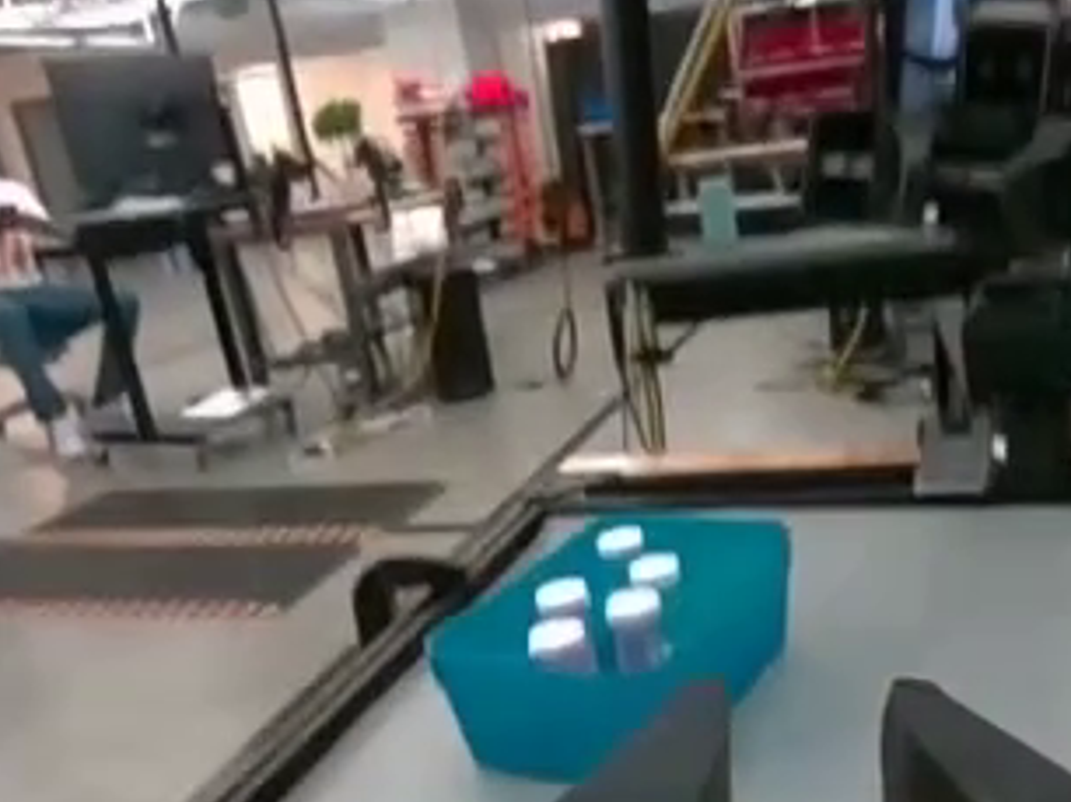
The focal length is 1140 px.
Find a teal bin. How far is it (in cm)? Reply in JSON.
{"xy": [544, 723], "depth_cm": 53.8}
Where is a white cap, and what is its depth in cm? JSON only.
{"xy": [652, 572], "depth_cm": 61.4}
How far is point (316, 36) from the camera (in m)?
4.231
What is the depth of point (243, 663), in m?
2.456
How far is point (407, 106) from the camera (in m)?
4.379
